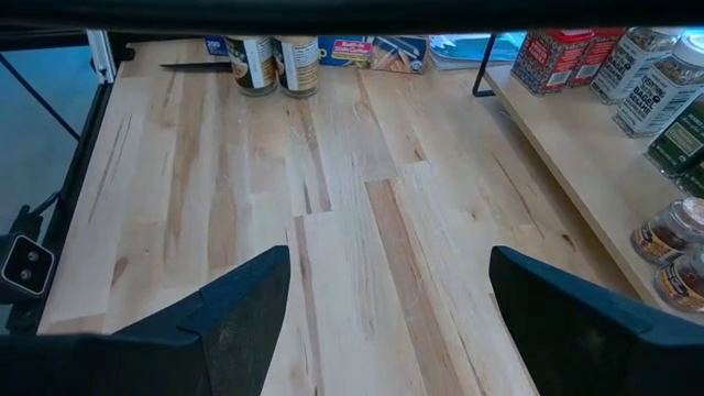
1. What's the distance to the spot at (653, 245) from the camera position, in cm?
31.3
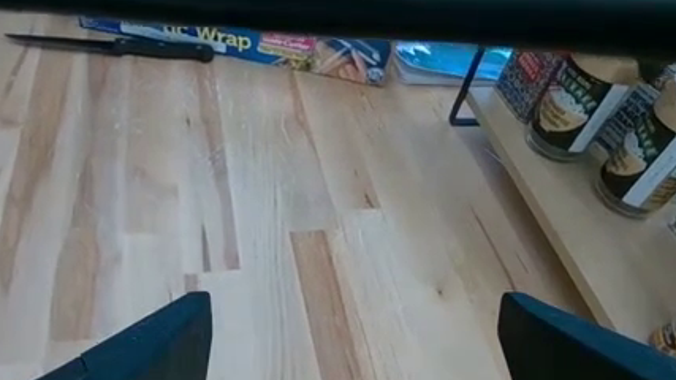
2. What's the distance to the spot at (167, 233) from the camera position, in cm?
40.0
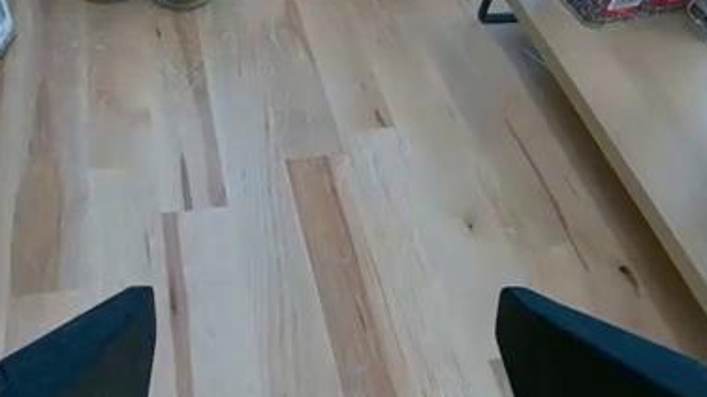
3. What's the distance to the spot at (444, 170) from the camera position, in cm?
44.1
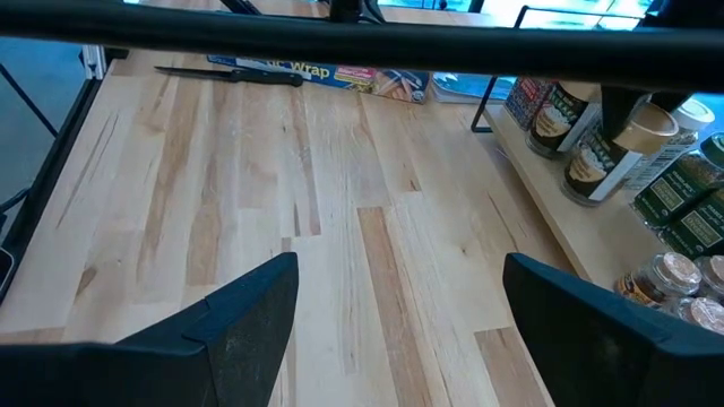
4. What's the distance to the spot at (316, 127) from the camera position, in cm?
50.8
